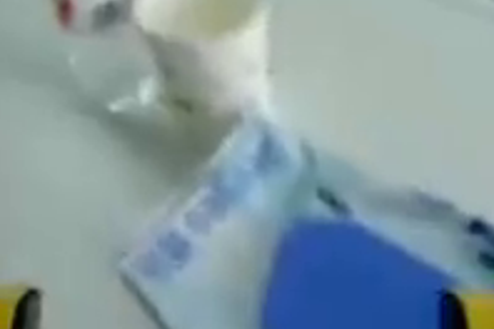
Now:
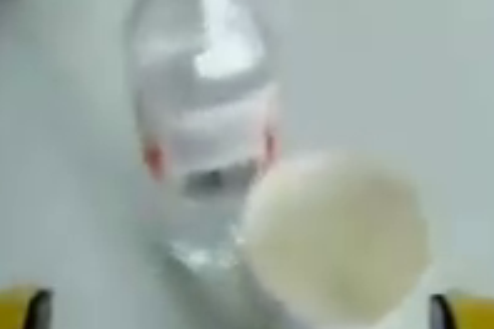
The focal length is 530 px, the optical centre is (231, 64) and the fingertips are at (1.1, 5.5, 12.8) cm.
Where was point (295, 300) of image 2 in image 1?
[180, 33]
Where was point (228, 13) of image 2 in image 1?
out of view
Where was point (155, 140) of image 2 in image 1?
out of view
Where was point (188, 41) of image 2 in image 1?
out of view
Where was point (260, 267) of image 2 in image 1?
[154, 28]
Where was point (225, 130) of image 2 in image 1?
out of view
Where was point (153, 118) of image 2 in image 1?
out of view
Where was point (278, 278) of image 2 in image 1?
[167, 29]
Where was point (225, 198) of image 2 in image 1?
[122, 24]
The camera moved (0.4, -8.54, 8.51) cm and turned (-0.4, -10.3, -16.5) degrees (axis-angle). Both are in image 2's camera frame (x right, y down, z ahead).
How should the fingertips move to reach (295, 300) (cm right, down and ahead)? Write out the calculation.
Match in image 1: (180, 33)
Lens distortion: significant, but it mostly cancels in the depth
With the camera's turn undone = (180, 33) rotated by (0.4, 10.3, 16.5) degrees = (286, 30)
Parallax in y = 30 - 300 = -270 px
Pixels from centre = 30 - 64 = -34 px
Depth = (focal length * move down - pixels from centre * move ahead) / parallax = (530 * (-8.54) - (-34) * 8.51) / (-270) = (-4526.2 - (-289.34)) / (-270) = -4236.86 / (-270) = 15.7 cm
Right of the camera: about 2.1 cm
Down from the camera: about 7.6 cm
From the fingertips = (right, down, depth) - fingertips = (2.1, 7.6, 15.7) - (1.1, 5.5, 12.8) = (1.0, 2.1, 2.9) cm
Between the fingers? no
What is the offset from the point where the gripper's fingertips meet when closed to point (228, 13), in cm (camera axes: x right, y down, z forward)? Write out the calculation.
Match in image 1: out of view, so can't triangulate
Depth: about 17.3 cm
Right of the camera = (x - centre x) * depth / focal length = (228 - 231) * 17.3 / 530 = -0.1 cm
Down from the camera = (y - centre y) * depth / focal length = (13 - 64) * 17.3 / 530 = -1.7 cm
From the fingertips = (right, down, depth) - fingertips = (-0.1, -1.7, 17.3) - (1.1, 5.5, 12.8) = (-1.2, -7.2, 4.5) cm
Between the fingers? no
